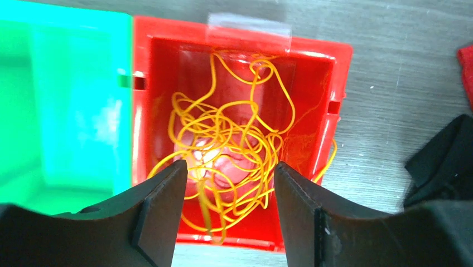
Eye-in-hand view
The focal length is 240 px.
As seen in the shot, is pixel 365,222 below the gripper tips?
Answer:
yes
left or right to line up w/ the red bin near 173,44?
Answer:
left
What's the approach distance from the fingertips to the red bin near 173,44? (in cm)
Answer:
5.1 centimeters
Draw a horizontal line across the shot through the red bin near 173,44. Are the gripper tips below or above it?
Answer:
below
